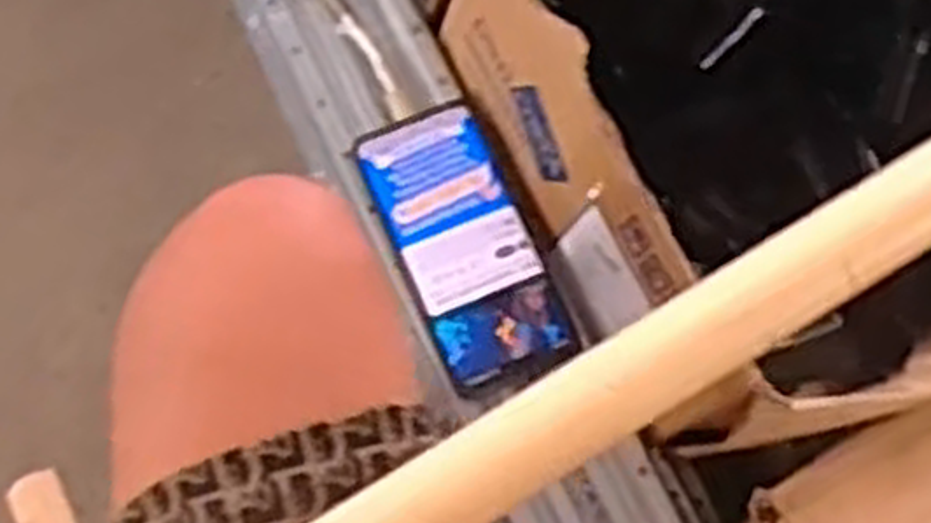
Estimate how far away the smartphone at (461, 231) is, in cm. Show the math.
Edges: (402, 120), (523, 383)
Physical span parallel to the image plane ≈ 16.5 cm
Span in the image = √((523 − 402)² + (383 − 120)²) = 289 px
Focal length ≈ 1400 px
Distance from the camera = focal length × physical span ÷ span in the image = 1400 × 16.5 ÷ 289 = 79.9 cm
